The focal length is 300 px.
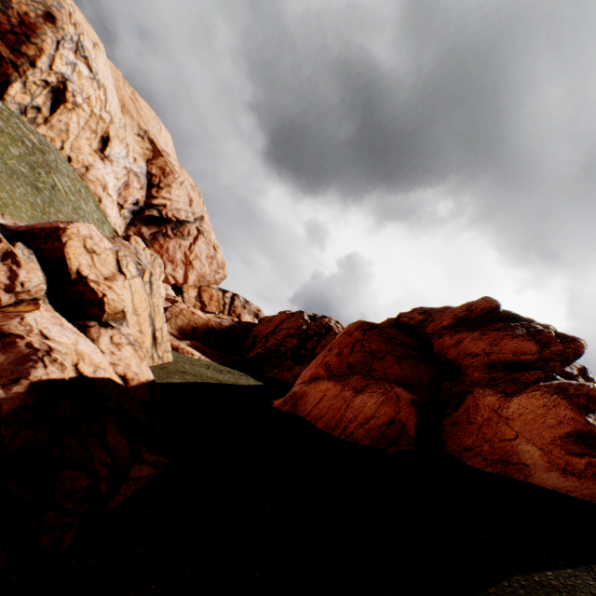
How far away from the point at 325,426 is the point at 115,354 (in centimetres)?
992

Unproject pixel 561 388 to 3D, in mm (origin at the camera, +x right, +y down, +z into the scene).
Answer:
(7145, 2466, 8094)

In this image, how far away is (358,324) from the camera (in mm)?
15070

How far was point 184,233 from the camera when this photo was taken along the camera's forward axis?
5872 centimetres

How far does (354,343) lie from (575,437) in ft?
26.7

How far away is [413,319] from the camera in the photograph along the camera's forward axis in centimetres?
1477

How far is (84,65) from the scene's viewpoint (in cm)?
3262

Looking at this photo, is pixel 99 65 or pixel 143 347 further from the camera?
pixel 99 65

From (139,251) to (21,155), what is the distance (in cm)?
1604

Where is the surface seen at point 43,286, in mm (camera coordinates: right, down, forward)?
(-10163, -464, 11891)

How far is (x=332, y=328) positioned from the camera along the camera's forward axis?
115 feet

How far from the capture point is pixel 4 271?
36.1 ft

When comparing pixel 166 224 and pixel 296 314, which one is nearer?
pixel 296 314

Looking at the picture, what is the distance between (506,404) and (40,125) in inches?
1839

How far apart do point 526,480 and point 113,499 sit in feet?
32.5

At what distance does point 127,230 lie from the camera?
5212 centimetres

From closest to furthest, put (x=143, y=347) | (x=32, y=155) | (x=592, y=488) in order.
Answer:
(x=592, y=488), (x=143, y=347), (x=32, y=155)

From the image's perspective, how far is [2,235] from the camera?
12336 millimetres

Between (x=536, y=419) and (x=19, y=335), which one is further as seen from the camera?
(x=19, y=335)

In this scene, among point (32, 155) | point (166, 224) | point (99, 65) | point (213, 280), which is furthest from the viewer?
point (213, 280)

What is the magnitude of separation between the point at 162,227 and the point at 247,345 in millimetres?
33943

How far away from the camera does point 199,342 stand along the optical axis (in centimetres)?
3169

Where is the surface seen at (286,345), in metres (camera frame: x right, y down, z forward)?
(-1.25, 5.13, 31.89)
